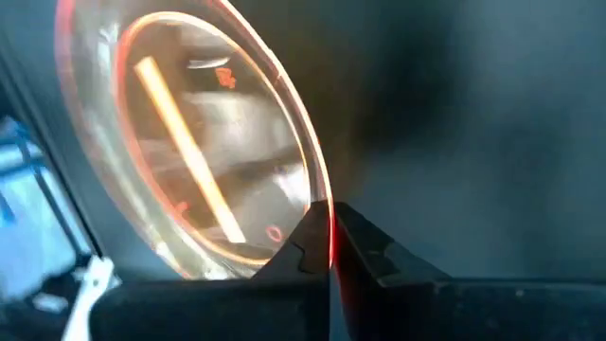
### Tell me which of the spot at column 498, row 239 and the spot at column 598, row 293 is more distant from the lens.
the spot at column 498, row 239

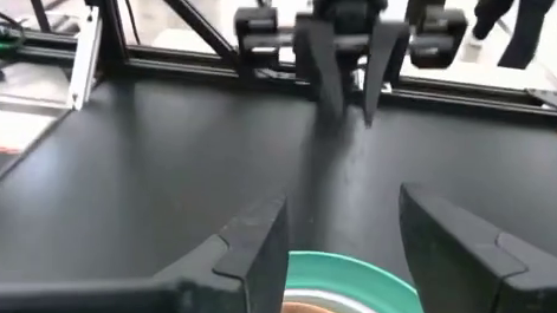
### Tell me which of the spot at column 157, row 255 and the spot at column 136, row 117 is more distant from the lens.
the spot at column 136, row 117

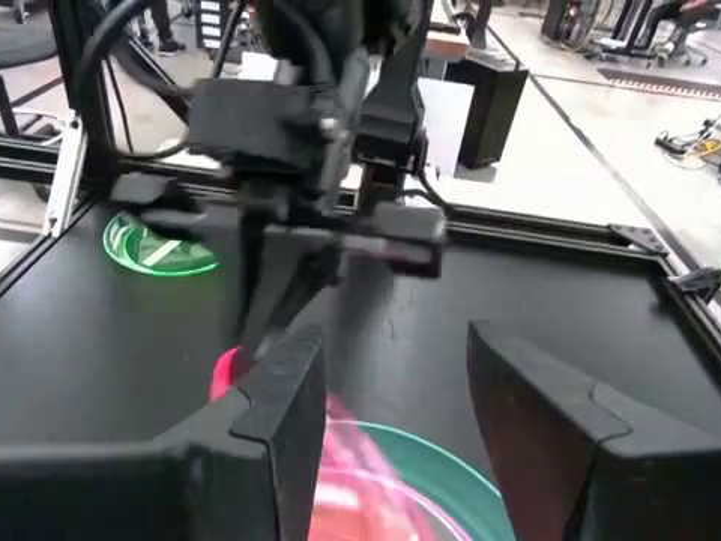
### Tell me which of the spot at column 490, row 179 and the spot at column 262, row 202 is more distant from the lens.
the spot at column 490, row 179

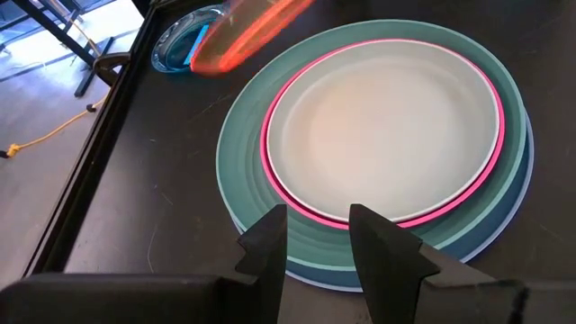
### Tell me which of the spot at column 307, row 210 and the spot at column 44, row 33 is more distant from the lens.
the spot at column 44, row 33

